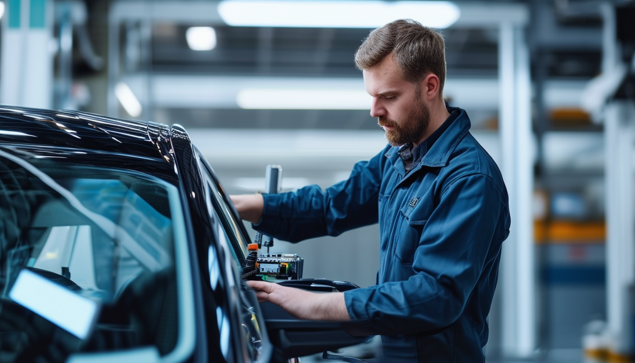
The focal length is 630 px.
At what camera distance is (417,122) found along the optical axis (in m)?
1.53

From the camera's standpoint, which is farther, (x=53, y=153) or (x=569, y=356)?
(x=569, y=356)

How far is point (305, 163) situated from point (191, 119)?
115 cm

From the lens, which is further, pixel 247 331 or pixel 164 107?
pixel 164 107

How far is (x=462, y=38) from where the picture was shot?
6021 mm

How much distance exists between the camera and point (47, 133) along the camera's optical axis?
1318mm

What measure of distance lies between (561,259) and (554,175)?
76cm

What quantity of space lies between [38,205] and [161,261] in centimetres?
51

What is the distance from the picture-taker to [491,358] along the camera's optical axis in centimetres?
575

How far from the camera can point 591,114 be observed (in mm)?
5919

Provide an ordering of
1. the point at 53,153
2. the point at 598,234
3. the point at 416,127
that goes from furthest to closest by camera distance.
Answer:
the point at 598,234, the point at 416,127, the point at 53,153

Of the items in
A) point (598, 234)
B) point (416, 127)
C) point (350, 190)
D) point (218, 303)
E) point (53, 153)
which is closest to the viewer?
point (218, 303)

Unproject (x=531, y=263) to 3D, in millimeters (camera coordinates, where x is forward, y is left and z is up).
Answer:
(5806, -1954, -744)

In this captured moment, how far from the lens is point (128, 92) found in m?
5.91

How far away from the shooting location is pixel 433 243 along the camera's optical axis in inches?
52.5

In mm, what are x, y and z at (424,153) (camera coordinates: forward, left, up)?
(1562, -264, 69)

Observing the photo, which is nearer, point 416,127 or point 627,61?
point 416,127

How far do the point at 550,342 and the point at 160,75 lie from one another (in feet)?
14.4

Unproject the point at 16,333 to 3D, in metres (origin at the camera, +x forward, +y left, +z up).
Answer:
(1.22, 0.58, -0.29)

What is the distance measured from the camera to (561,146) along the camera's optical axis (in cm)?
585

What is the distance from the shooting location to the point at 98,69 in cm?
581

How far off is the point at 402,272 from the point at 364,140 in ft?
14.0

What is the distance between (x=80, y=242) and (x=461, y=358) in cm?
97
